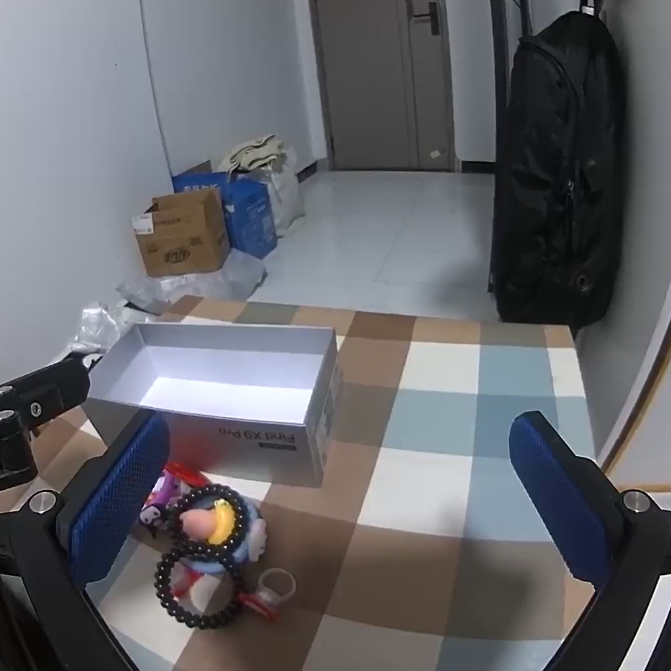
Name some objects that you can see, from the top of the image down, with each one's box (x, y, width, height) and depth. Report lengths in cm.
- black bag: [492, 11, 133, 320]; 40.4 cm
- blue box: [172, 173, 105, 86]; 142.0 cm
- brown cardboard box: [134, 188, 96, 90]; 115.0 cm
- clear plastic bag: [117, 249, 148, 64]; 127.2 cm
- clear plastic bag: [63, 301, 94, 54]; 102.0 cm
- grey cardboard box: [84, 323, 256, 163]; 31.4 cm
- black bead bracelet: [164, 484, 86, 73]; 20.7 cm
- black bead bracelet: [155, 541, 90, 89]; 18.6 cm

